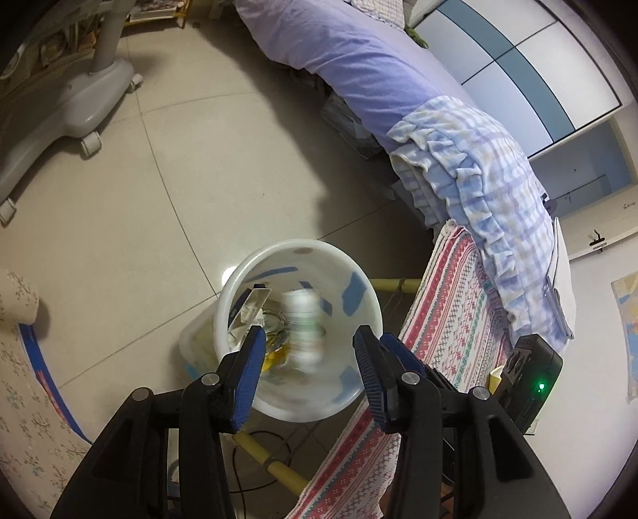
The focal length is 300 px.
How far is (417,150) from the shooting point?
1.403 feet

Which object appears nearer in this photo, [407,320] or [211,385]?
[211,385]

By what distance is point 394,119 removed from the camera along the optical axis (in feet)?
1.620

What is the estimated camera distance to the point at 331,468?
0.206 meters

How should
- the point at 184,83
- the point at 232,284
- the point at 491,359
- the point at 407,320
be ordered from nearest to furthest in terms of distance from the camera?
the point at 232,284, the point at 407,320, the point at 491,359, the point at 184,83

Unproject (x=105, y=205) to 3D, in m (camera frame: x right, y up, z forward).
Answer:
(-0.464, 0.152, 0.411)

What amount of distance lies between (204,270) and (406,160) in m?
0.477

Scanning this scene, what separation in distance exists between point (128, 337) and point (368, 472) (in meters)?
0.474

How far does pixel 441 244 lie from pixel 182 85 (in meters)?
0.872

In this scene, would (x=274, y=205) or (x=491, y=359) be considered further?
(x=274, y=205)

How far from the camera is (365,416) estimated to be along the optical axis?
0.786 feet

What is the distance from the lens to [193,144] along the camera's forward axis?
0.553 meters

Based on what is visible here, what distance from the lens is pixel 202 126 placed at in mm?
577

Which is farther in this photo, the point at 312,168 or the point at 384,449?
the point at 312,168

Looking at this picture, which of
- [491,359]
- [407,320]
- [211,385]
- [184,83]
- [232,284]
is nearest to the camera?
[211,385]

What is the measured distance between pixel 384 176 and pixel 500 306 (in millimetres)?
653

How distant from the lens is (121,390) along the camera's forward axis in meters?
0.356

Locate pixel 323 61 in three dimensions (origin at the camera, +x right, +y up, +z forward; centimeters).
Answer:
(3.5, 60.3, 53.0)

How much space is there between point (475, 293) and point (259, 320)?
0.406m

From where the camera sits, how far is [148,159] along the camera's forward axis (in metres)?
0.483

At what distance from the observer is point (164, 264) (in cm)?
46.5

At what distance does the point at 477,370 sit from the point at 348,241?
49.0cm

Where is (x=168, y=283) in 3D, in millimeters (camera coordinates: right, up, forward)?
(-293, -21, 461)
